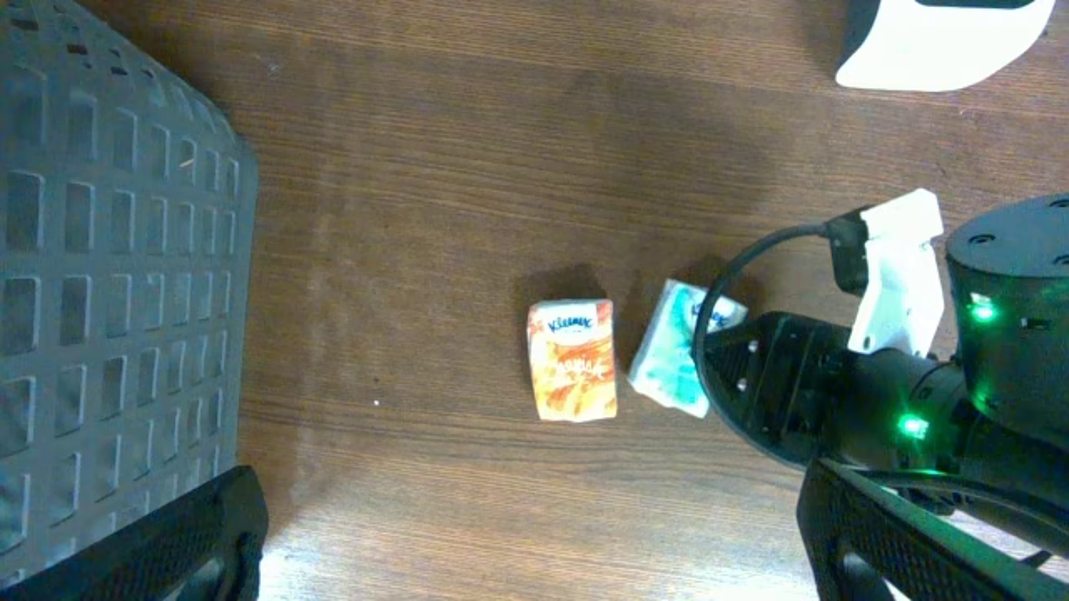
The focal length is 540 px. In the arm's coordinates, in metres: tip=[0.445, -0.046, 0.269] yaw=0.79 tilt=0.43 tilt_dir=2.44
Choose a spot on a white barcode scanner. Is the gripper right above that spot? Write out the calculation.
White barcode scanner: at (926, 44)
Where the gripper would land: (549, 345)
Error right in the image: about 0.212 m
Error up in the image: about 0.177 m
Image right, in the arm's axes = (cos(yaw), sin(yaw)) = (cos(0.79), sin(0.79)) = (0.704, 0.710)
Image up, in the arm's axes = (-sin(yaw), cos(yaw)) = (-0.710, 0.704)
Move = error right * image right + error up * image up = 0.212 * (0.704, 0.710) + 0.177 * (-0.710, 0.704) = (0.024, 0.275) m
Goal = tip + move = (0.445, -0.046) + (0.024, 0.275) = (0.469, 0.229) m
Distance to move = sqrt(0.024^2 + 0.275^2) = 0.276 m
Lined up (within 0.02 m)? 0.276 >= 0.02, so no
